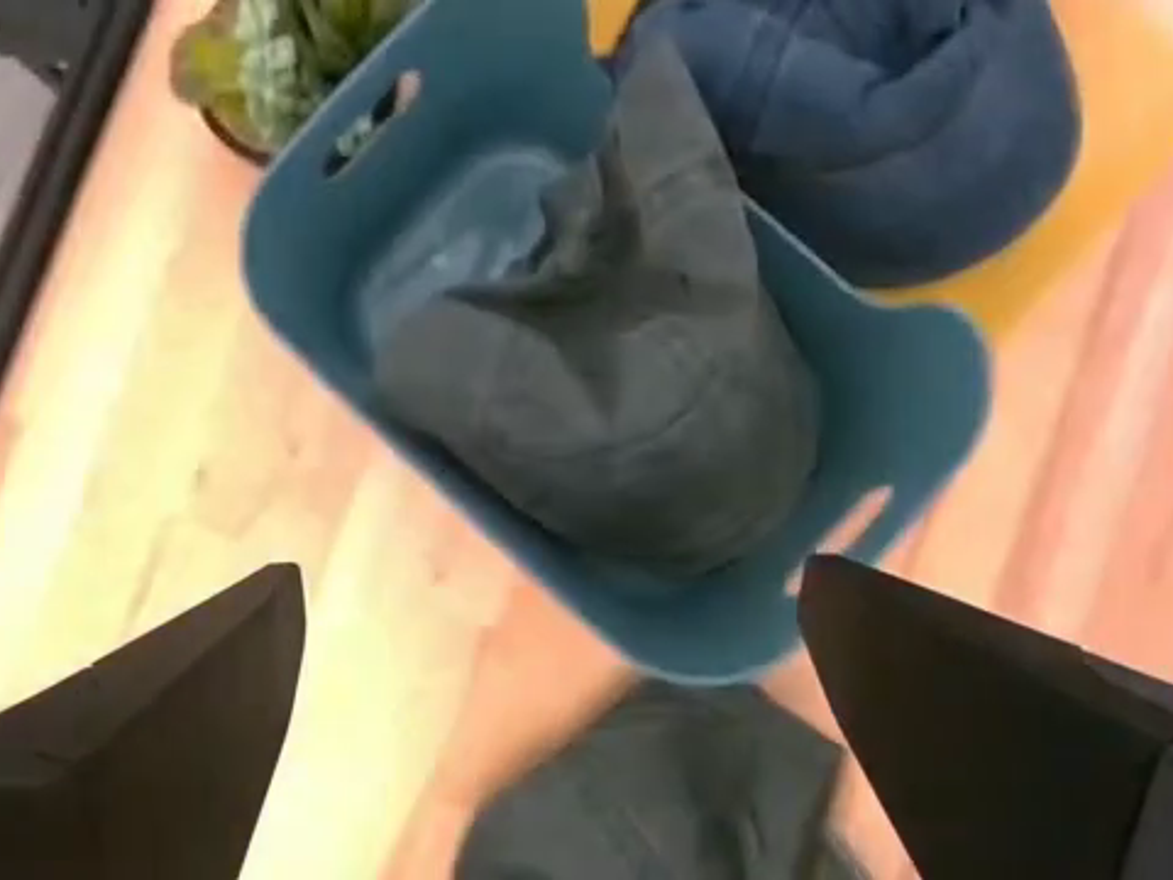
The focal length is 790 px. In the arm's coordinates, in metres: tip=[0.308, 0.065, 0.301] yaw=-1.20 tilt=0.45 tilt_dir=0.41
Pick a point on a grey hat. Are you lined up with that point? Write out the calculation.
Grey hat: at (602, 377)
Going straight down, the gripper lands at: (509, 552)
Gap right in the picture: about 0.037 m
Gap up in the picture: about 0.068 m
Picture right, in the arm's axes = (cos(yaw), sin(yaw)) = (cos(-1.20), sin(-1.20)) = (0.362, -0.932)
Picture up, in the arm's axes = (-sin(yaw), cos(yaw)) = (0.932, 0.362)
Move = gap right * picture right + gap up * picture up = 0.037 * (0.362, -0.932) + 0.068 * (0.932, 0.362) = (0.077, -0.010) m
Target = tip + move = (0.308, 0.065) + (0.077, -0.010) = (0.385, 0.055) m
Length of the move = sqrt(0.077^2 + (-0.010)^2) = 0.078 m
Lined up (within 0.02 m)? 0.078 >= 0.02, so no
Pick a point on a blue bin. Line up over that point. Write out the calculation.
Blue bin: at (380, 231)
Going straight down, the gripper lands at: (509, 552)
Gap right in the picture: about -0.065 m
Gap up in the picture: about 0.167 m
Picture right, in the arm's axes = (cos(yaw), sin(yaw)) = (cos(-1.20), sin(-1.20)) = (0.362, -0.932)
Picture up, in the arm's axes = (-sin(yaw), cos(yaw)) = (0.932, 0.362)
Move = gap right * picture right + gap up * picture up = -0.065 * (0.362, -0.932) + 0.167 * (0.932, 0.362) = (0.132, 0.121) m
Target = tip + move = (0.308, 0.065) + (0.132, 0.121) = (0.440, 0.186) m
Length of the move = sqrt(0.132^2 + 0.121^2) = 0.179 m
Lined up to begin with (within 0.02 m)? 0.179 >= 0.02, so no
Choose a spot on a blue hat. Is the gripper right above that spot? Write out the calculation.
Blue hat: at (890, 101)
Going straight down, the gripper lands at: (509, 552)
Gap right in the picture: about 0.154 m
Gap up in the picture: about 0.178 m
Picture right, in the arm's axes = (cos(yaw), sin(yaw)) = (cos(-1.20), sin(-1.20)) = (0.362, -0.932)
Picture up, in the arm's axes = (-sin(yaw), cos(yaw)) = (0.932, 0.362)
Move = gap right * picture right + gap up * picture up = 0.154 * (0.362, -0.932) + 0.178 * (0.932, 0.362) = (0.222, -0.079) m
Target = tip + move = (0.308, 0.065) + (0.222, -0.079) = (0.530, -0.014) m
Length of the move = sqrt(0.222^2 + (-0.079)^2) = 0.236 m
Lined up (within 0.02 m)? 0.236 >= 0.02, so no
